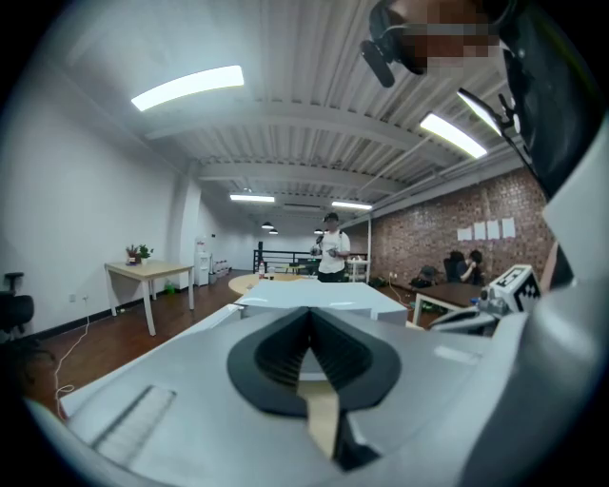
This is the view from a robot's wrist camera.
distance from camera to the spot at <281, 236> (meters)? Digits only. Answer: 5.363
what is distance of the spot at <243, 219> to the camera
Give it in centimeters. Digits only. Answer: 523.3
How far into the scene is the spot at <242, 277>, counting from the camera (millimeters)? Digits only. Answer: 1641
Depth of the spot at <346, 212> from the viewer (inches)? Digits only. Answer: 216.3
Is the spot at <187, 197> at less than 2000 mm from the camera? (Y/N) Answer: N
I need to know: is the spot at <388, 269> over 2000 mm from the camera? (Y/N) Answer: Y
